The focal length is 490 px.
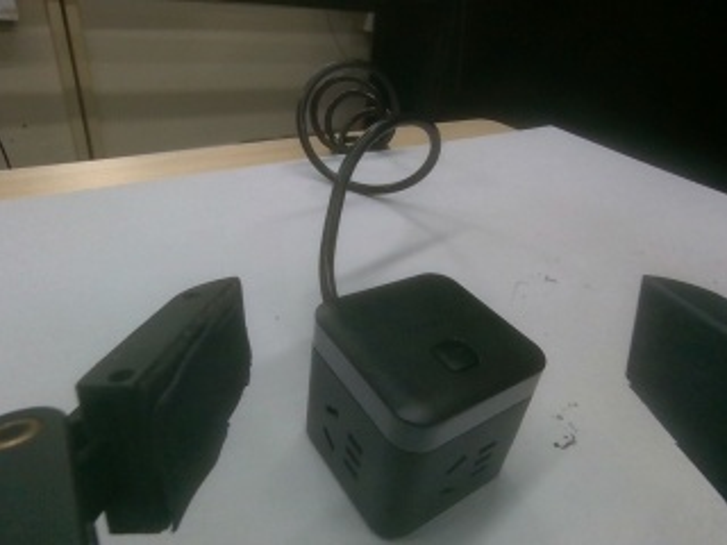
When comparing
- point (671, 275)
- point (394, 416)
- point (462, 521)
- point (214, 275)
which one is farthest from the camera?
point (671, 275)

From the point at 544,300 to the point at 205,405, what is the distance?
0.806ft

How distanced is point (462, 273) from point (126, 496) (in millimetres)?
253

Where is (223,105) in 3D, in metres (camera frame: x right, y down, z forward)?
(-0.409, -0.491, 1.473)

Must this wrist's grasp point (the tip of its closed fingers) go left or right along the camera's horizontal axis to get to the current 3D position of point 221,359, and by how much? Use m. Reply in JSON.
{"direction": "left", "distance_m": 0.039}

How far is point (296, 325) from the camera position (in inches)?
9.53

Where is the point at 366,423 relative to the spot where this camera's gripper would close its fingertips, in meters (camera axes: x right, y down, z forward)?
(-0.015, 0.037, 0.032)

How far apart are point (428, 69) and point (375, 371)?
1.266 m

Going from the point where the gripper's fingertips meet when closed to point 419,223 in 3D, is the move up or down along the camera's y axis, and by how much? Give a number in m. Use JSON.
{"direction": "up", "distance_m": 0.042}

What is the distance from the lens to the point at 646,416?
21.7cm

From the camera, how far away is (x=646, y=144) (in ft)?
2.403

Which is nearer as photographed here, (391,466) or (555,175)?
(391,466)

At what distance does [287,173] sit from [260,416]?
0.236 m

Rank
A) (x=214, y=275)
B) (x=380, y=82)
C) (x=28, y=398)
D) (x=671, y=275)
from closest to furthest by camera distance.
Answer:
1. (x=28, y=398)
2. (x=214, y=275)
3. (x=671, y=275)
4. (x=380, y=82)

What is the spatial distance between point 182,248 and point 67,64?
120.5cm

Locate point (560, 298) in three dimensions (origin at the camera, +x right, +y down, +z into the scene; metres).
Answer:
(0.118, 0.016, 0.290)

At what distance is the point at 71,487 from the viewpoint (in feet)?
0.167

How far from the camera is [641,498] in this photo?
181mm

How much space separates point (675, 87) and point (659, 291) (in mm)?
754

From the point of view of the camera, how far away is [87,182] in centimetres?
37.7

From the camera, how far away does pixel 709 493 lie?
0.609 feet

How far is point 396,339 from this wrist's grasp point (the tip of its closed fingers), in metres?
0.043

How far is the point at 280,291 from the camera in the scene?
0.264 metres

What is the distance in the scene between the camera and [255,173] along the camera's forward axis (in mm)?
381

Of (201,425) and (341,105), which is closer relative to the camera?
(201,425)

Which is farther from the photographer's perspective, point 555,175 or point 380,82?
point 555,175

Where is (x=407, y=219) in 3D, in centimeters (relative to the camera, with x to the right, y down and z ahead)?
(3.2, -3.8, 35.1)
